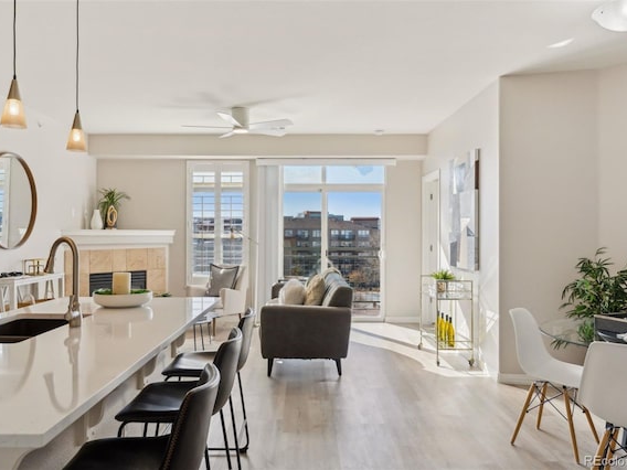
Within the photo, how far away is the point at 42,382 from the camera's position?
1277mm

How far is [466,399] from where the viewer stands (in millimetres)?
3837

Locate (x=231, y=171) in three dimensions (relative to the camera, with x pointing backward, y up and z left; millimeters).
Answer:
(-7157, 940, 1220)

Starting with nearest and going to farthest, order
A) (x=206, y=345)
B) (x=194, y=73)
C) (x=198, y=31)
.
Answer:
(x=198, y=31)
(x=194, y=73)
(x=206, y=345)

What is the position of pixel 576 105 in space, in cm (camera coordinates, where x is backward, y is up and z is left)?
(-424, 112, -227)

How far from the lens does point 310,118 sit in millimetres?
5907

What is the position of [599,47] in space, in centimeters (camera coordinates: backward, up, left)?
(-370, 141, -215)

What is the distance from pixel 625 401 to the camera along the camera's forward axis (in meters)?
2.16

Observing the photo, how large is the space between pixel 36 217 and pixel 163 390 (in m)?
4.18

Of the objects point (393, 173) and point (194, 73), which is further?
point (393, 173)

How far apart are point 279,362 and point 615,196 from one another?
3401mm

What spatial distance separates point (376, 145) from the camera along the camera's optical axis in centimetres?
688

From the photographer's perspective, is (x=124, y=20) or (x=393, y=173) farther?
(x=393, y=173)

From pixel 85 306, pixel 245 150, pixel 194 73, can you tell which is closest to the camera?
pixel 85 306

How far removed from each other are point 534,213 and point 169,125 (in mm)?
4432

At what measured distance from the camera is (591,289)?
3.88 m

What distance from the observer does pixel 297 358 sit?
4416mm

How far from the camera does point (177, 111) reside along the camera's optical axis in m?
5.53

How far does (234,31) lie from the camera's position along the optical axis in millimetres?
3336

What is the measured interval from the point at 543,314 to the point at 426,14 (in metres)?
2.73

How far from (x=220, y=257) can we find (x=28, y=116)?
306cm

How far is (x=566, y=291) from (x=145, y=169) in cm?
573
